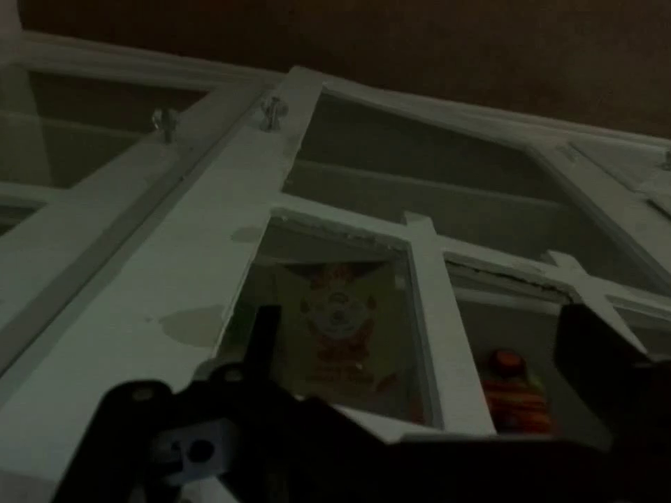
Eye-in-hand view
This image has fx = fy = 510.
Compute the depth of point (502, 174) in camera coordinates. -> 741 millimetres
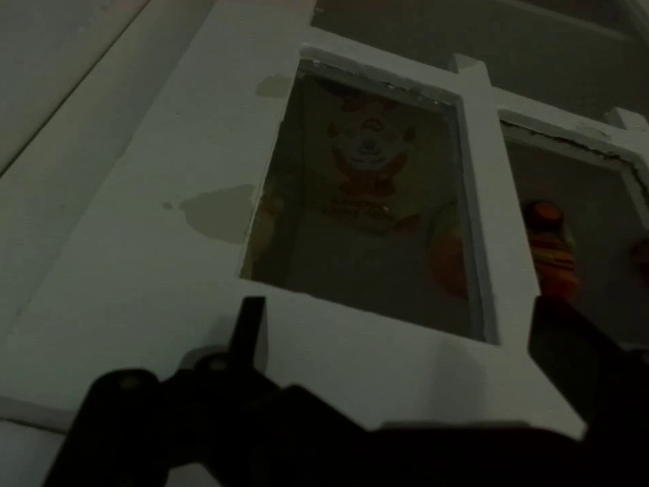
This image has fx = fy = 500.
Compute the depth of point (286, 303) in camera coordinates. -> 168 millimetres
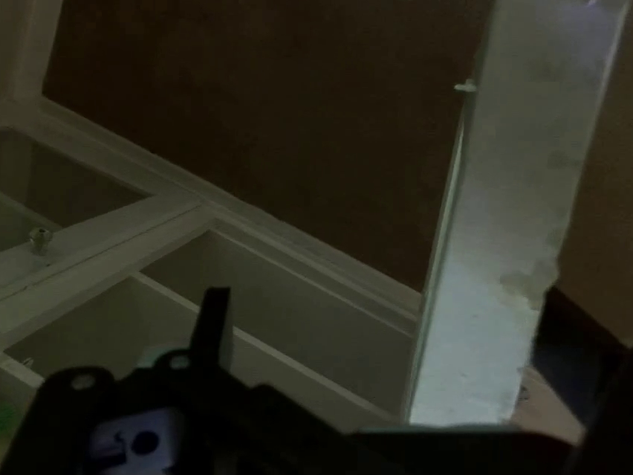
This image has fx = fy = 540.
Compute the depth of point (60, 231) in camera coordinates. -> 782 millimetres
